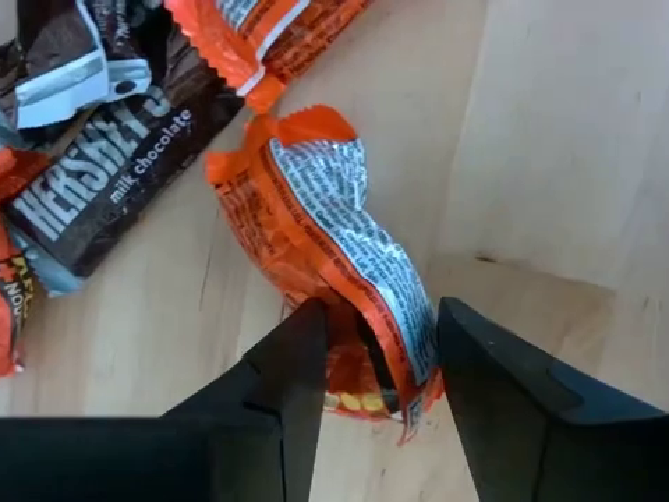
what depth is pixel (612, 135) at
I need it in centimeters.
9.9cm

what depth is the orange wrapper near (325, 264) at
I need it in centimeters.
9.5cm

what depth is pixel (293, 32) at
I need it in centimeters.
10.0cm

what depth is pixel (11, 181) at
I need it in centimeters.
11.7cm

